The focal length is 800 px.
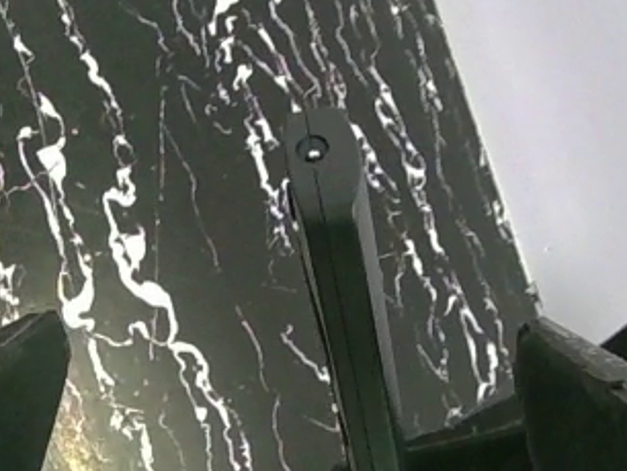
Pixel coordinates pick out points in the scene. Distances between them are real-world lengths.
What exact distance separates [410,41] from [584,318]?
319mm

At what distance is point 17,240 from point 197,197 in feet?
0.386

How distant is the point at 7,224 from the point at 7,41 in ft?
0.314

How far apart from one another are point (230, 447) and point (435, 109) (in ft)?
1.171

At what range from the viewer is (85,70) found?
0.431 metres

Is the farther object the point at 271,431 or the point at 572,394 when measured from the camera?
the point at 271,431

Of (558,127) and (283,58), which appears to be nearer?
(283,58)

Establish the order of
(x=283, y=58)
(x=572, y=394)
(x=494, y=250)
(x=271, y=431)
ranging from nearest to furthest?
(x=572, y=394) < (x=271, y=431) < (x=283, y=58) < (x=494, y=250)

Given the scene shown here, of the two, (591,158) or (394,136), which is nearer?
(394,136)

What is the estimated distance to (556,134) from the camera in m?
0.749

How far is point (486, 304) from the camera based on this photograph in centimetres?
67.3

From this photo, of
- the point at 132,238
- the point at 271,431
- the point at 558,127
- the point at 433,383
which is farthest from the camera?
the point at 558,127

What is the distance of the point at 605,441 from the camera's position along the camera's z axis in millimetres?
106

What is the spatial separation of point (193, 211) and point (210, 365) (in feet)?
0.292

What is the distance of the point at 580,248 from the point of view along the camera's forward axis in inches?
29.96

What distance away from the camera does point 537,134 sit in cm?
75.9

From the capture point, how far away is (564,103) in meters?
0.736

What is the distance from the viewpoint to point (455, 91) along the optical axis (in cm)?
71.2

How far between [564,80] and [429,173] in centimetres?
18.0

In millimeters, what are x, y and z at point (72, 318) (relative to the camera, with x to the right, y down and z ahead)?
(-120, 41, 395)

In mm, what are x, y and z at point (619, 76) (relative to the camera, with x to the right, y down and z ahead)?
(268, -139, 702)

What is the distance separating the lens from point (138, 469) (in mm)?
403

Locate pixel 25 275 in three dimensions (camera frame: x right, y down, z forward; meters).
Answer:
(-0.139, 0.019, 0.381)
